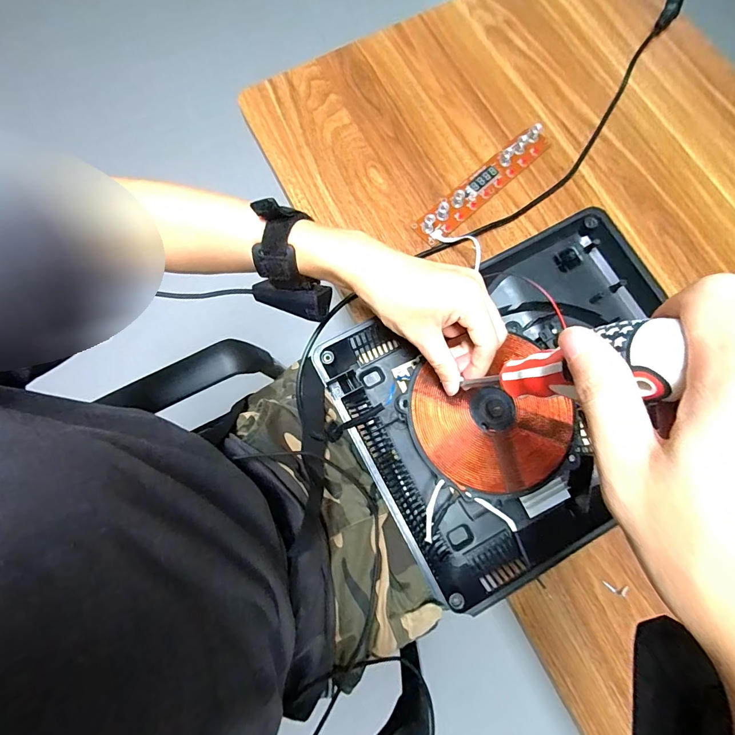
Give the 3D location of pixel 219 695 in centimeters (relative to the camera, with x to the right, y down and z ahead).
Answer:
(-9.9, 22.0, 26.0)

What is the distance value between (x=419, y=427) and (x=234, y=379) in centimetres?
37.4

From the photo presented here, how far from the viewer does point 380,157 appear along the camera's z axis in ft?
1.616

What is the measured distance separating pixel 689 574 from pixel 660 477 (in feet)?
0.092

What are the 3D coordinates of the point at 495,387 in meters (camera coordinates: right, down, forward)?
(0.122, 0.019, 0.370)

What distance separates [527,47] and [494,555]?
646mm

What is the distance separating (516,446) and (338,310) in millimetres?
238

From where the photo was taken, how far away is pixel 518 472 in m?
0.352

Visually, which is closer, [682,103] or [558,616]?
[558,616]

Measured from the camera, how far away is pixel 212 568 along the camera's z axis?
30.2cm

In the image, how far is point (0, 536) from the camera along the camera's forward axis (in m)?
0.188

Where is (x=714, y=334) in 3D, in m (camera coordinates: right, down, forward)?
(0.110, -0.011, 0.123)

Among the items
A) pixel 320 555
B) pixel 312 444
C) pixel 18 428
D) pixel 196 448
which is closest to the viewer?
pixel 18 428

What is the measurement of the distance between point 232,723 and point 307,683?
25.6cm

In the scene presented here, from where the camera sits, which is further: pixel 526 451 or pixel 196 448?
pixel 196 448

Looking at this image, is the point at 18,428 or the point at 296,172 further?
the point at 296,172

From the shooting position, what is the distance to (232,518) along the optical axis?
1.174ft

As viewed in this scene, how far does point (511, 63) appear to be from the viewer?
525 mm

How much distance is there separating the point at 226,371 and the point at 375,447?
0.815 feet

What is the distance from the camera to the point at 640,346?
14.6 cm

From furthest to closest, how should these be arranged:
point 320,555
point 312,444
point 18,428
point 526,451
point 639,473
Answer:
point 312,444, point 320,555, point 526,451, point 18,428, point 639,473

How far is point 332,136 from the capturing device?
0.502m

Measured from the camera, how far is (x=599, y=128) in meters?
0.500
